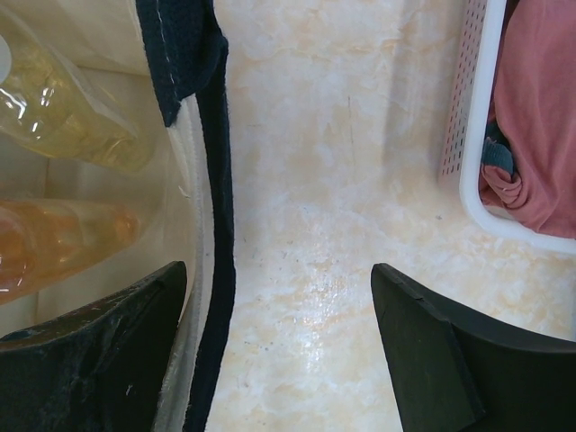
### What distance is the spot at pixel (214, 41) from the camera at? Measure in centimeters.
Around 9.4 cm.

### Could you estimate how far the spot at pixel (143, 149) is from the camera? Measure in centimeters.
Its depth is about 30.4 cm.

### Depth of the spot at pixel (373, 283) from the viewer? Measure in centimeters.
It's about 14.8 cm away.

